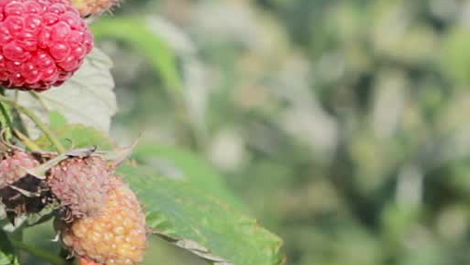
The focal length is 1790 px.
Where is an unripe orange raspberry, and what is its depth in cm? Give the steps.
Pixel: (109, 230)
Edges: (69, 249), (144, 212)
Size in pixels = √((144 − 69)² + (249 − 212)²) = 84 px
Physical size ≈ 1.4 cm
Depth = focal length × physical size ÷ size in pixels = 1790 × 1.4 ÷ 84 = 29.8 cm
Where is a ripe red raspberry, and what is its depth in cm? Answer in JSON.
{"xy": [30, 35], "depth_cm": 30.3}
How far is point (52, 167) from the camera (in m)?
0.303
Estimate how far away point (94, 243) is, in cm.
30.2
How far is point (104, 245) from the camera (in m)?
0.302
